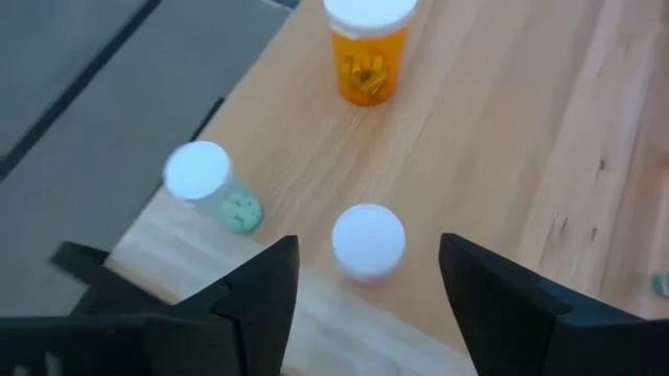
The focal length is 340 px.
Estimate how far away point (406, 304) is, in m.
0.183
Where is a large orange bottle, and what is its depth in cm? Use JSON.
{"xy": [369, 52], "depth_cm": 17.0}
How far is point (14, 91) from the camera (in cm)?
145.9
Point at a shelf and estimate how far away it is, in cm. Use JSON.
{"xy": [503, 157], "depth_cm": 19.3}
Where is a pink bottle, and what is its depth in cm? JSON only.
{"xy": [369, 242], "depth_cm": 11.9}
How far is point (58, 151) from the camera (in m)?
1.347
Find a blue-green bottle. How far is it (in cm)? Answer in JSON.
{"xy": [209, 186], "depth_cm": 13.7}
